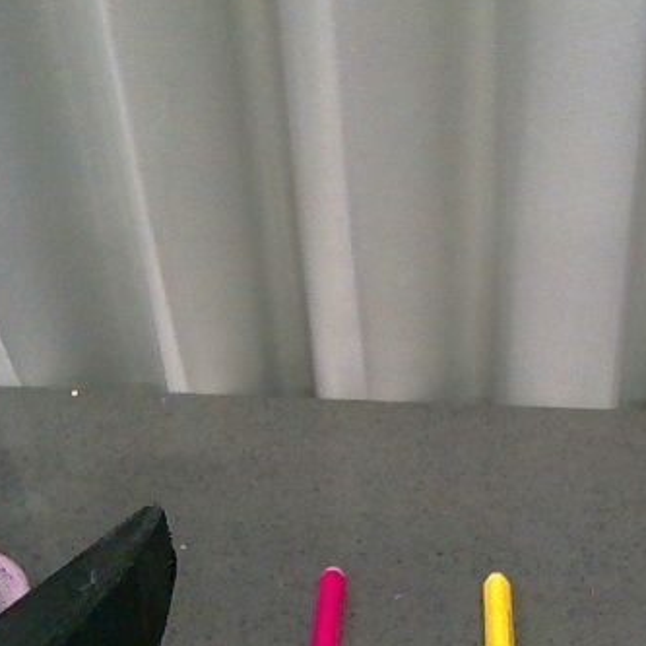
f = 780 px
1. Which direction and how far sideways to align the fingertips with the pink pen?
left by 5.7 cm
2. For alignment with the pink pen, how much vertical motion in the tool frame does the gripper need?
down by 27.8 cm
